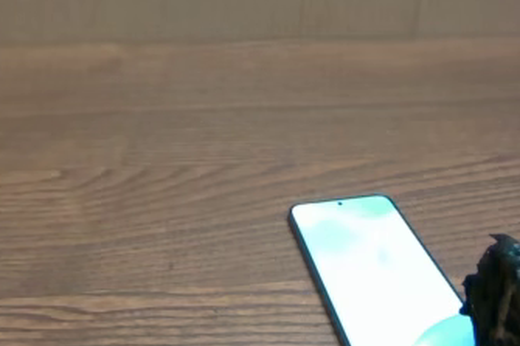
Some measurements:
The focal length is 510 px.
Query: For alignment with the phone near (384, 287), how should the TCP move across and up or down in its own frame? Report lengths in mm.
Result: right 104; down 147
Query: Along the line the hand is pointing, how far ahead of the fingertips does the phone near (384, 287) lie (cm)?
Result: 13.9
